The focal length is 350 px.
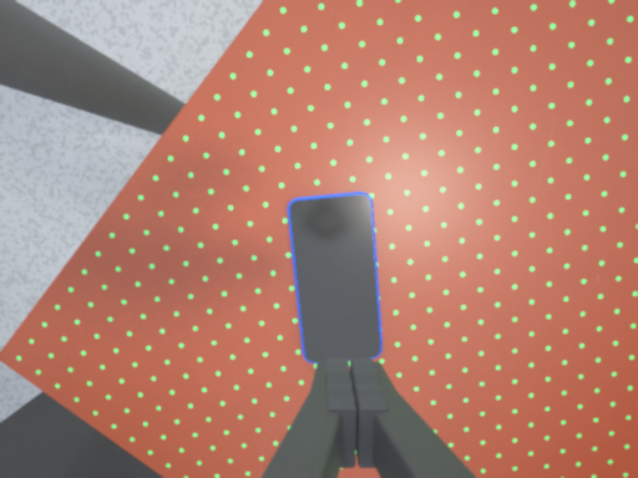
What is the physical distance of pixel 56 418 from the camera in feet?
1.86

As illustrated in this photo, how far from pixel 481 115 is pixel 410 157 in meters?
0.07

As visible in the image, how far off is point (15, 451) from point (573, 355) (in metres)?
0.71

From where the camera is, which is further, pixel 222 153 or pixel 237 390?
pixel 237 390

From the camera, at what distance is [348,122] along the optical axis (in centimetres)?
28.5

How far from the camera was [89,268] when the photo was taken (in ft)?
1.00

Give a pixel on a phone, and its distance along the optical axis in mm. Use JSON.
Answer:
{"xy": [335, 275], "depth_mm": 296}

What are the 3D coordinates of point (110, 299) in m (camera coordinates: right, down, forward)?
(-0.184, 0.053, 0.309)

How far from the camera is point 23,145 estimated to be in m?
0.88

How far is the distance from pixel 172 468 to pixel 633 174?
0.49 metres

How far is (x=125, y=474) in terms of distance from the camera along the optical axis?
57.1cm

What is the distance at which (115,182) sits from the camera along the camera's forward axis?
0.89 m

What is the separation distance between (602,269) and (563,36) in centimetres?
19.5

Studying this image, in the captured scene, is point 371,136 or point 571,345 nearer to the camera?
point 371,136

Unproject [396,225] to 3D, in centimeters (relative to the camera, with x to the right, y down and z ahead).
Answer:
(6.6, -1.1, 29.8)

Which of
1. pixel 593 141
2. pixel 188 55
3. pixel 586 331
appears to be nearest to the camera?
pixel 593 141

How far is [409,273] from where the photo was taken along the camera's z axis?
0.997 ft

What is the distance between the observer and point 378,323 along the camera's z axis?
0.30 meters
